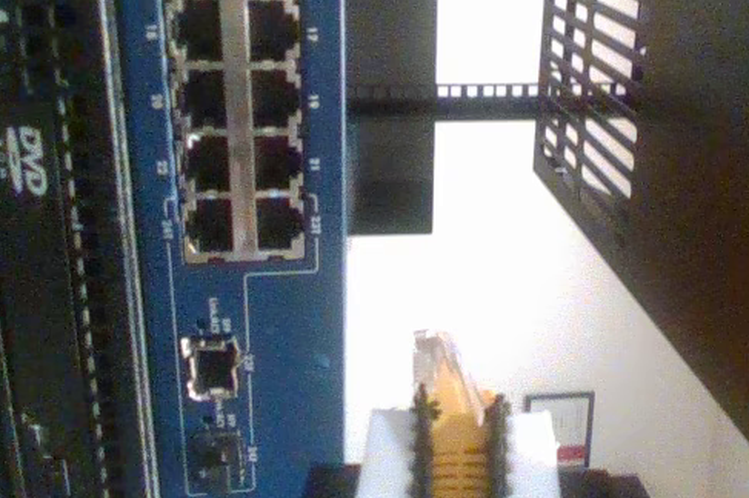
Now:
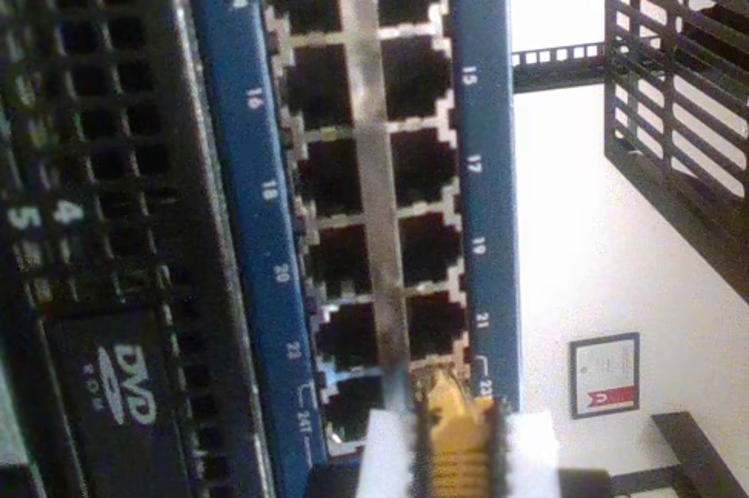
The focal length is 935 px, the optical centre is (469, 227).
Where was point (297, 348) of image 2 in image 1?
[165, 165]
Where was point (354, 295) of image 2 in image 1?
[213, 128]
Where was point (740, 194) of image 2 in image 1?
[628, 194]
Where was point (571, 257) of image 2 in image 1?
[533, 311]
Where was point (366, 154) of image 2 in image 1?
[226, 12]
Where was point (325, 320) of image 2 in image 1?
[188, 146]
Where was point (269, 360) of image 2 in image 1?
[143, 171]
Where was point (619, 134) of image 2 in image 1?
[547, 152]
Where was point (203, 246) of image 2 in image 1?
[93, 57]
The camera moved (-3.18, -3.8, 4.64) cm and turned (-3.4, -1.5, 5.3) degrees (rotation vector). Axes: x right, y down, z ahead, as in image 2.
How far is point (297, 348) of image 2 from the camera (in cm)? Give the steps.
Same point in image 1: (165, 165)
Lens distortion: small
Without the rotation = (165, 165) rotated by (3.4, 1.5, -5.3) degrees = (183, 137)
Disparity in y = 137 - 348 = -211 px
Pixels from centre = 137 - 227 = -90 px
Depth = (focal length · move down - pixels from centre · move ahead) / disparity = (935 · (-3.8) - (-90) · 4.64) / (-211) = (-3553 - (-417.6)) / (-211) = -3135.4 / (-211) = 14.9 cm
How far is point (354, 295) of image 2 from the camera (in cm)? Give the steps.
Same point in image 1: (213, 128)
Lens distortion: small
Without the rotation = (213, 128) rotated by (3.4, 1.5, -5.3) degrees = (227, 95)
Disparity in y = 95 - 295 = -200 px
Pixels from centre = 95 - 227 = -132 px
Depth = (focal length · move down - pixels from centre · move ahead) / disparity = (935 · (-3.8) - (-132) · 4.64) / (-200) = (-3553 - (-612.48)) / (-200) = -2940.52 / (-200) = 14.7 cm
